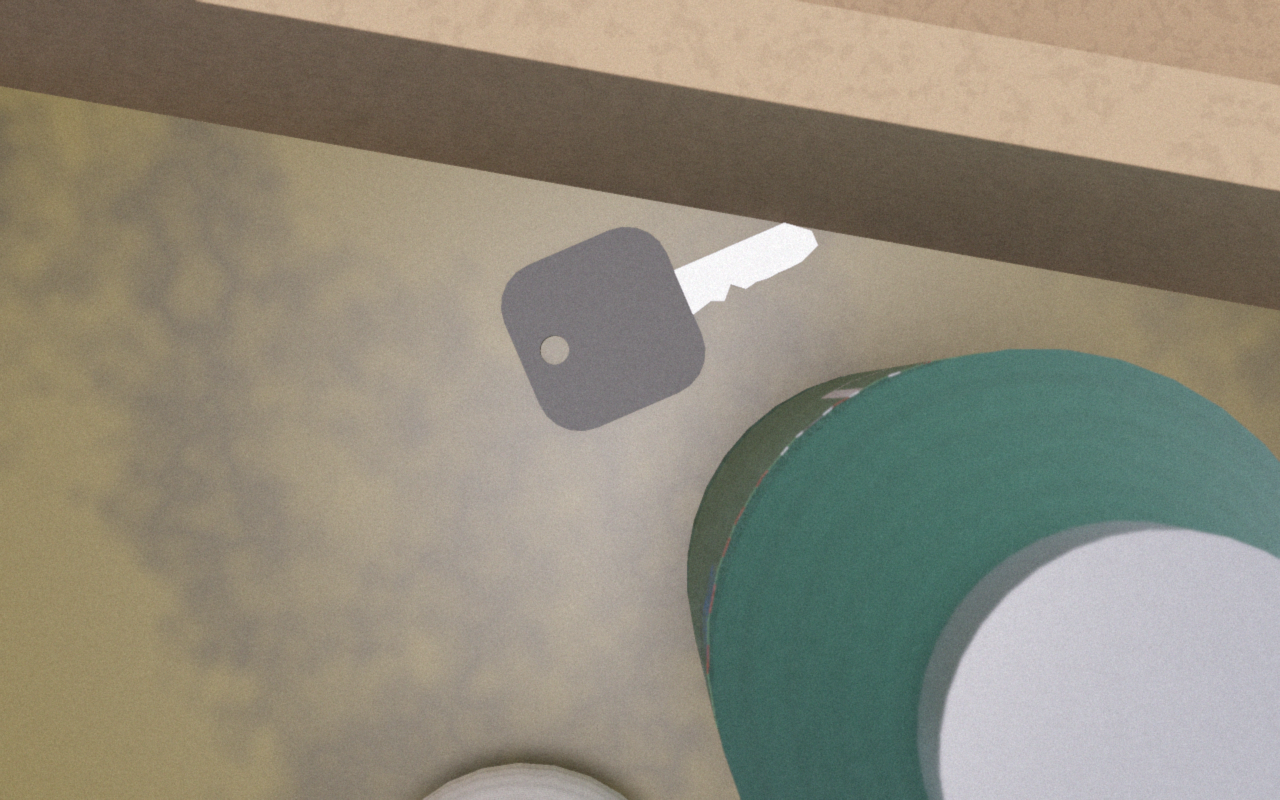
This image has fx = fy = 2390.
Seen from the camera, which is farther off, the spot at (x=741, y=695) or the spot at (x=713, y=740)?
spot at (x=713, y=740)
Depth ordering question: the spot at (x=737, y=603) in front of the spot at (x=335, y=315) relative to the camera? Write 1 for yes and 0 for no.
1
Of the two, the key at (x=627, y=317) and the spot at (x=851, y=628), which one is farther back?
key at (x=627, y=317)
